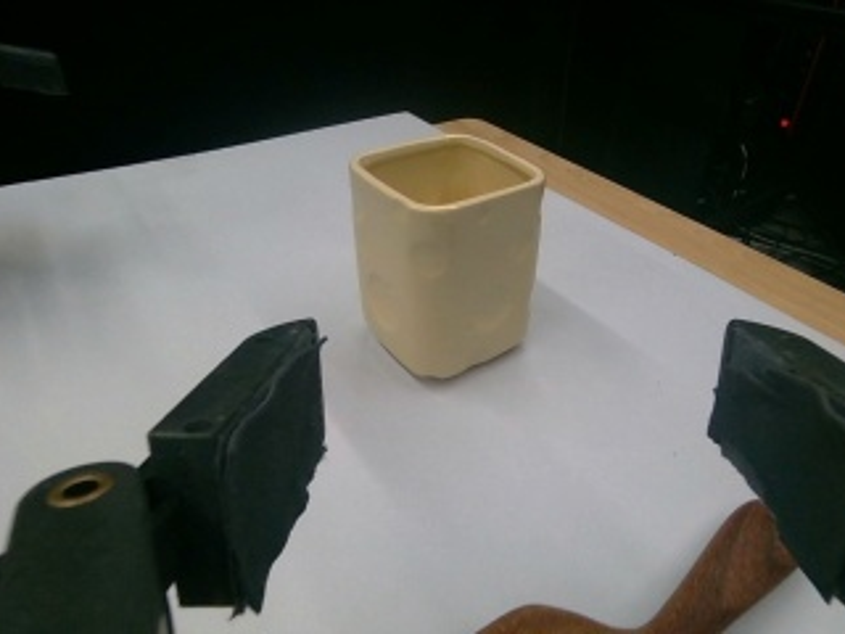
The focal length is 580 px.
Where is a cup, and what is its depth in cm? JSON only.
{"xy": [447, 260], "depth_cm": 27.3}
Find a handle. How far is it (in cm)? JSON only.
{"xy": [706, 582], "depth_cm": 20.8}
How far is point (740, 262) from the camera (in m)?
0.471
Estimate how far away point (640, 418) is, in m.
0.308
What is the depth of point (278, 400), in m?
0.076
